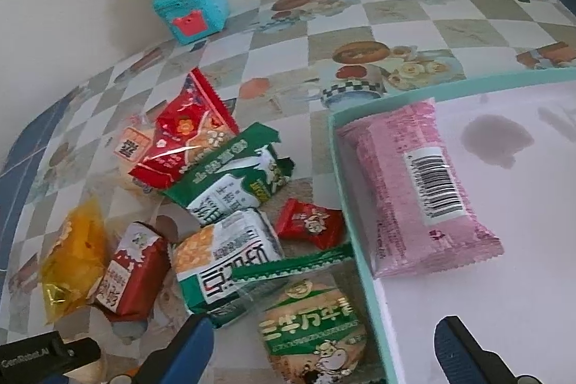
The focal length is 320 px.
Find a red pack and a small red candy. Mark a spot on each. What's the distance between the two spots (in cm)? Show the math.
Red pack: pixel (193, 123), depth ≈ 18.8 cm
Small red candy: pixel (302, 221), depth ≈ 18.3 cm
Difference across the image ≈ 9.8 cm
Depth difference = 18.8 - 18.3 = 0.5 cm
Total distance = sqrt(difference across the image^2 + depth difference^2) = sqrt(9.8^2 + 0.5^2) = 9.8 cm
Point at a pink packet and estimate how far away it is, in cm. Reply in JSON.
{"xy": [428, 227], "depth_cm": 14.1}
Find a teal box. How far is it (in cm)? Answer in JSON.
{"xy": [193, 6], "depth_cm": 30.3}
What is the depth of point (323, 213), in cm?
18.4
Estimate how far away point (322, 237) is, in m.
0.181
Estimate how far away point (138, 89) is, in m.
0.341
